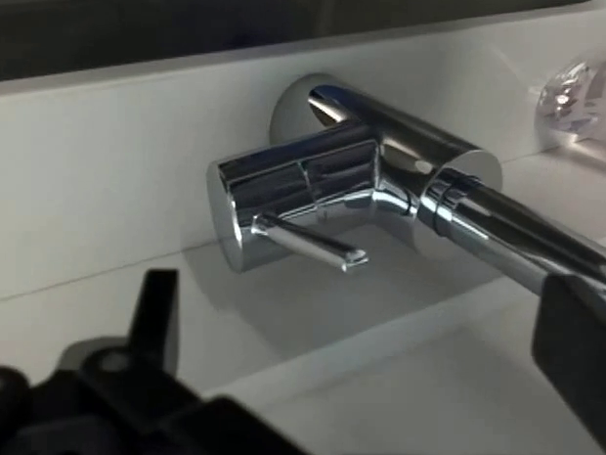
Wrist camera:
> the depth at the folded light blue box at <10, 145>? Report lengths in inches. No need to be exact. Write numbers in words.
no folded light blue box in view
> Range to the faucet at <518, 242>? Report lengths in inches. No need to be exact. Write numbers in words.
eleven inches
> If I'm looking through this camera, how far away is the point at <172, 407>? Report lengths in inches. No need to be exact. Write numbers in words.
four inches
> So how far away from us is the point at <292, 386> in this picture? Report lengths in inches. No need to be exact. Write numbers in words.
thirteen inches
